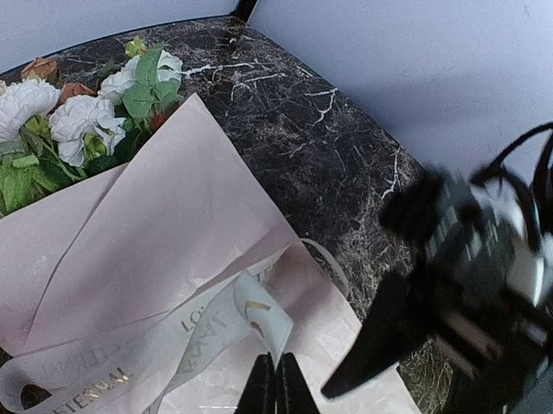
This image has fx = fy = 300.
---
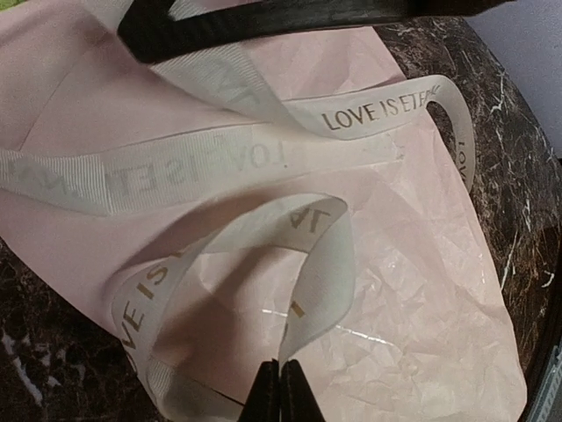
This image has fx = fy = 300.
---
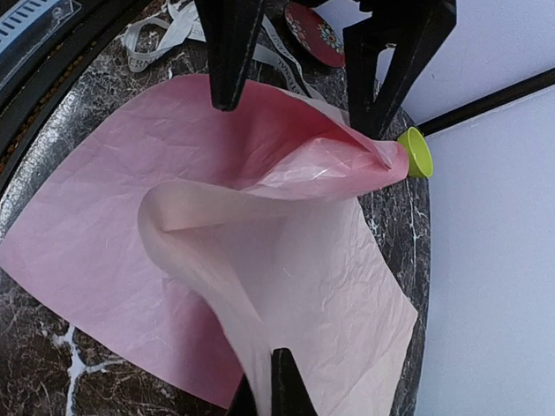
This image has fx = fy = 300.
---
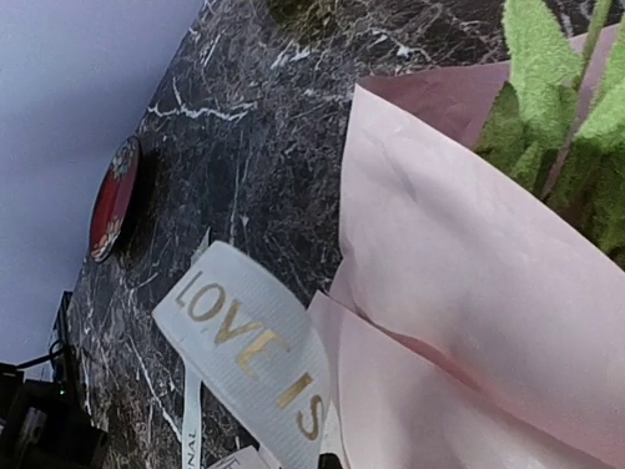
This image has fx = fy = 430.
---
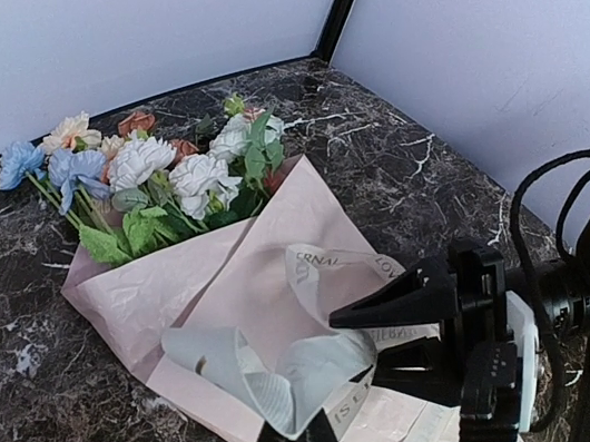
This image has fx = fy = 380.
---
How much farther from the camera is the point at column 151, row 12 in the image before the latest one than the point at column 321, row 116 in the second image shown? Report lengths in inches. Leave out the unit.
15.2

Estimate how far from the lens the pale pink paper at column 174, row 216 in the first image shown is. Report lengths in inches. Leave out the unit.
8.2

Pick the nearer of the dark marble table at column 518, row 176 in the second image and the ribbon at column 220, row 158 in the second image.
ribbon

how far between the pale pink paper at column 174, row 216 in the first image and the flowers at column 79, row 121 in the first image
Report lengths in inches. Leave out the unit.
4.6

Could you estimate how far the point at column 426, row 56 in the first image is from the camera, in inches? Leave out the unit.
19.1

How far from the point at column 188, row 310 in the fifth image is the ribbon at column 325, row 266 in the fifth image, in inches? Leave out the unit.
4.9

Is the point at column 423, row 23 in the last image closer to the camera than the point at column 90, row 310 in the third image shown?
No.

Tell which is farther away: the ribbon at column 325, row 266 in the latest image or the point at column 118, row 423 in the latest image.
ribbon at column 325, row 266 in the latest image

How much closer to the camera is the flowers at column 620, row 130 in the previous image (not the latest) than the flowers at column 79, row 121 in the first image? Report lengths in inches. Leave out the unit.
4.3

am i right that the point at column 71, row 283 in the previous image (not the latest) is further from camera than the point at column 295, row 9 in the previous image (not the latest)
Yes.

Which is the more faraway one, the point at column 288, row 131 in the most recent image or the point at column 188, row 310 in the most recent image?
point at column 288, row 131 in the most recent image

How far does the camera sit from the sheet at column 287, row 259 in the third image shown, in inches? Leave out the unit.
13.6

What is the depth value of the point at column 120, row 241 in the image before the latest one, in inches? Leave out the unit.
18.4

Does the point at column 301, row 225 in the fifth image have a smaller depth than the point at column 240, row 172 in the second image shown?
No.

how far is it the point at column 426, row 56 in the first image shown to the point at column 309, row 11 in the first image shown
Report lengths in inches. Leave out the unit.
10.9

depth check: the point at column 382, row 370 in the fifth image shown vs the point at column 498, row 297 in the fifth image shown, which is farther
point at column 382, row 370 in the fifth image shown

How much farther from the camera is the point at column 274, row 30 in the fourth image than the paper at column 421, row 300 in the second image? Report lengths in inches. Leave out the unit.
7.0

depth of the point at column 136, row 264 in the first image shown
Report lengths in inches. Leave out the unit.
7.0

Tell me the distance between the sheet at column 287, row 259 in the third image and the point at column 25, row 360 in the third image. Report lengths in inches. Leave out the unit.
11.3

